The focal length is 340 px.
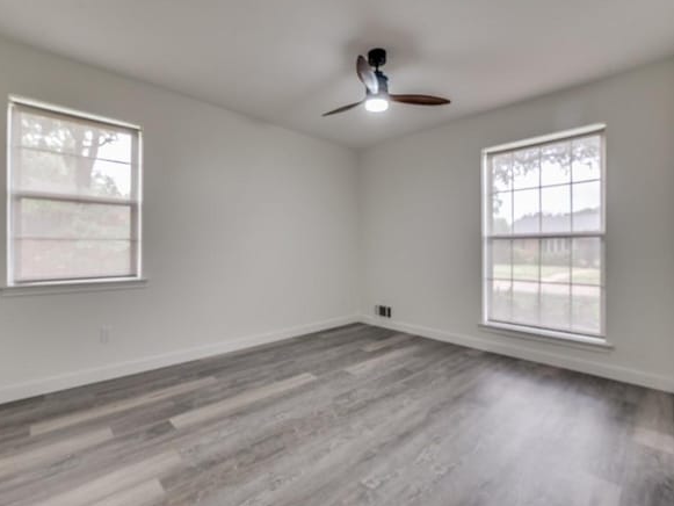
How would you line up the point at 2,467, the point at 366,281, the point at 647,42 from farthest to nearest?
the point at 366,281, the point at 647,42, the point at 2,467

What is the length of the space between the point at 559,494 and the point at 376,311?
3.46m

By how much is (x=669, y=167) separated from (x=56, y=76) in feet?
16.3

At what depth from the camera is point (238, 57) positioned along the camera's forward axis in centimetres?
272

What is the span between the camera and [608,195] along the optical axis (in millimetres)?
3077

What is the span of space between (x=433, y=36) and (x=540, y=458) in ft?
9.25

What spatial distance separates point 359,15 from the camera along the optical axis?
224cm

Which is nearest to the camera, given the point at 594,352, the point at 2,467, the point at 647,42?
the point at 2,467

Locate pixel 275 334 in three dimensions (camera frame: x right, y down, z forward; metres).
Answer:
(-0.77, 1.02, 4.24)

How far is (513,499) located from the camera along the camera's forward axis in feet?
5.34

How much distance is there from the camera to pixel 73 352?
2.80 metres

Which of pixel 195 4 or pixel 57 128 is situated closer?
pixel 195 4

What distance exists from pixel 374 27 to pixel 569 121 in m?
2.17

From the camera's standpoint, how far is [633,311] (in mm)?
2979

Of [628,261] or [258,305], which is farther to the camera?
[258,305]

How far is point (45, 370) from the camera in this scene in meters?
2.68

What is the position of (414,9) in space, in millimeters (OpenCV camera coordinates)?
(502, -1575, 2203)

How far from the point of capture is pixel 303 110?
3783 mm

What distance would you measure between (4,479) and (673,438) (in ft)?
12.4

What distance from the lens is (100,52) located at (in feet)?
8.65

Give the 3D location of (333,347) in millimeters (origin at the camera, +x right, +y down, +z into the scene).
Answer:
(-45, 1101, 3978)

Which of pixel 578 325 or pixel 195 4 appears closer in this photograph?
pixel 195 4

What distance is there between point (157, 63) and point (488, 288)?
3.98 m
